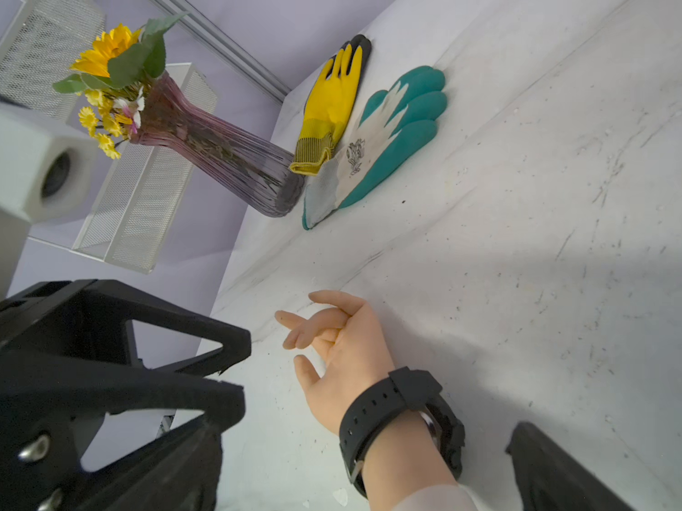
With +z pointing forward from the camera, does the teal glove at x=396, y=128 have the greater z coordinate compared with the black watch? yes
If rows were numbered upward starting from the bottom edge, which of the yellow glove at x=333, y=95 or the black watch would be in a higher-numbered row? the yellow glove
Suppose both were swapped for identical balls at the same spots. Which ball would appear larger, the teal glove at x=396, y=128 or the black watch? the black watch
